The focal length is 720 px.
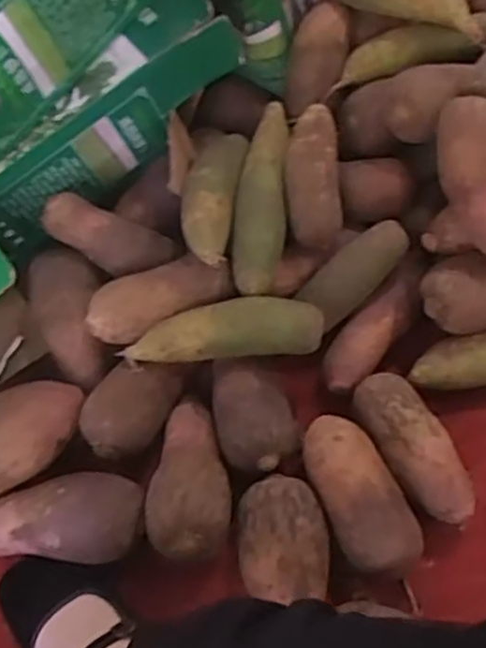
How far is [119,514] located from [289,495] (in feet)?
0.506

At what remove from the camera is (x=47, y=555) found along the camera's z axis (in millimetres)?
662

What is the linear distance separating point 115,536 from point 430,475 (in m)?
0.293

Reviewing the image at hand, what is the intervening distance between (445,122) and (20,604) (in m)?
0.613

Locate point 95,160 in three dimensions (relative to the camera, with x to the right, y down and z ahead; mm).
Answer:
(-162, -179, 784)

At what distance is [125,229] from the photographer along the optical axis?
781 mm

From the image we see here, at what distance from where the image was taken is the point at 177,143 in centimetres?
79.1

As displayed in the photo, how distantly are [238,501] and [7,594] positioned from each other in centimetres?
23.1

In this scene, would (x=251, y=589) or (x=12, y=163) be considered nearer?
(x=251, y=589)

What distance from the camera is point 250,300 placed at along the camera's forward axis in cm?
69.7

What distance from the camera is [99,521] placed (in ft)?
2.055

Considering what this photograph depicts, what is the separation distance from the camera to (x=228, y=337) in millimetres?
687

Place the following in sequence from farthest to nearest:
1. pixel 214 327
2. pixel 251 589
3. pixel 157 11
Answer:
pixel 157 11 → pixel 214 327 → pixel 251 589

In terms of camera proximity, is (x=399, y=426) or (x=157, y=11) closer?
(x=399, y=426)

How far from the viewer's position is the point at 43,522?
2.067 feet

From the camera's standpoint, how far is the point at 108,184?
2.686 ft

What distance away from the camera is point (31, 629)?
2.080 feet

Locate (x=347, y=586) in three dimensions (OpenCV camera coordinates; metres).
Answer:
(0.096, 0.241, 0.656)

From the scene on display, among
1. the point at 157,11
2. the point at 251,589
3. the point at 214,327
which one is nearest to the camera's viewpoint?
the point at 251,589

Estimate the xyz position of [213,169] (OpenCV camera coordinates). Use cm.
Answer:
(-3.1, -16.5, 76.7)

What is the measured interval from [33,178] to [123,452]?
1.008 ft

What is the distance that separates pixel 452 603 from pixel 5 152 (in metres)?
0.614

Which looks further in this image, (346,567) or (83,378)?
(83,378)
